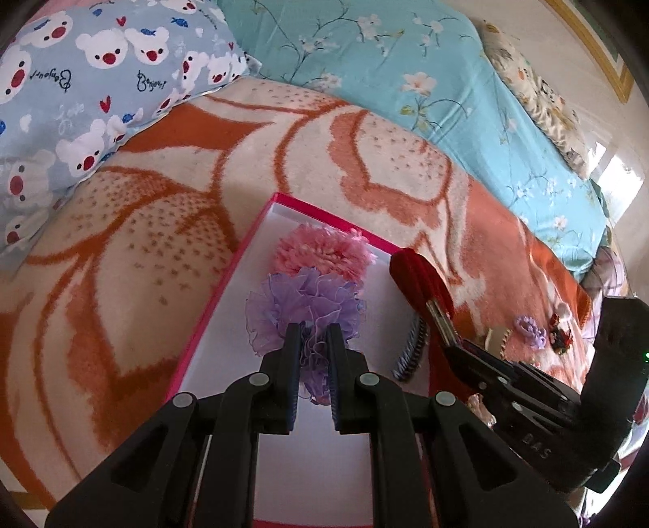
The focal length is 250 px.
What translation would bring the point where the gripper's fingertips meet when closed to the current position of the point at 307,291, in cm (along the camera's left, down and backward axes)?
(0.2, -2.1, -0.2)

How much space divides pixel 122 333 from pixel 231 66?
0.469 metres

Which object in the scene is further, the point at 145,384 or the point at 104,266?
the point at 104,266

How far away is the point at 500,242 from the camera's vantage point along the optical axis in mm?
425

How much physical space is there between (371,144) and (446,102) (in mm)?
191

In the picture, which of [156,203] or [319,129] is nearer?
[156,203]

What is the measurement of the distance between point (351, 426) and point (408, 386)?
0.570 ft

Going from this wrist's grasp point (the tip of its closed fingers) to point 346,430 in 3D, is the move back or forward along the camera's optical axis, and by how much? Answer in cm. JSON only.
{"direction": "back", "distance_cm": 6.8}

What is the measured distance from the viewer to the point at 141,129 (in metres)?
0.267

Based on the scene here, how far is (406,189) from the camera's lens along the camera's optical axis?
39.2 cm

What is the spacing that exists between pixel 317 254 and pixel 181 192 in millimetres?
169

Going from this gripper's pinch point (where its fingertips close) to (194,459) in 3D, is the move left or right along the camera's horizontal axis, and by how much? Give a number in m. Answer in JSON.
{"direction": "left", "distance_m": 0.033}

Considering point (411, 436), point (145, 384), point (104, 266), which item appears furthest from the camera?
point (104, 266)

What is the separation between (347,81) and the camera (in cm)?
38.2

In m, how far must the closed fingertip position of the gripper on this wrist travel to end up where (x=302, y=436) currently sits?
0.096

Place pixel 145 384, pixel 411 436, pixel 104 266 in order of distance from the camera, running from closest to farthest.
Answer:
pixel 411 436, pixel 145 384, pixel 104 266

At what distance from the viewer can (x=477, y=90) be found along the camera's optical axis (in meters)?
0.319

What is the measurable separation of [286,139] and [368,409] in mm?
375

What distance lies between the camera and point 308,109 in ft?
1.283

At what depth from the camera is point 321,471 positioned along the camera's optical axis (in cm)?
14.3

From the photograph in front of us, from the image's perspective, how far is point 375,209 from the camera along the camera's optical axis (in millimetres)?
342

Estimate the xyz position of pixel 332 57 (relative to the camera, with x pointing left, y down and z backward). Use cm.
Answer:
(-3.9, -39.4, -35.2)

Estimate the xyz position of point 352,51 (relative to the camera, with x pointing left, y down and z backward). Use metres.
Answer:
(-0.076, -0.398, -0.335)

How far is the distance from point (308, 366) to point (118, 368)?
14.3 centimetres

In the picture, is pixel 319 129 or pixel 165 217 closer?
pixel 165 217

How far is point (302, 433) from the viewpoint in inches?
6.22

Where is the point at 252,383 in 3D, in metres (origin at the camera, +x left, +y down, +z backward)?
(0.020, 0.039, -0.075)
